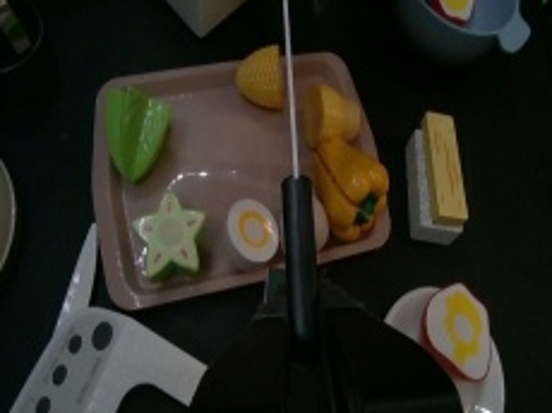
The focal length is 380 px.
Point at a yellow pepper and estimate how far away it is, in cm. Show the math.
Location: (351, 186)
Endpoints: (321, 198), (385, 172)
Size in the image = √((385 - 321)² + (198 - 172)²) = 69 px
Actual size ≈ 4.5 cm
Distance from the camera = focal length · actual size / size in the image = 380 · 4.5 / 69 = 24.8 cm
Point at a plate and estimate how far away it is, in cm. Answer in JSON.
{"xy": [222, 150], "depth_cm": 28.0}
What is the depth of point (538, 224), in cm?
31.1
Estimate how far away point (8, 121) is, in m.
0.26
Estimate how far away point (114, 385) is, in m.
0.21
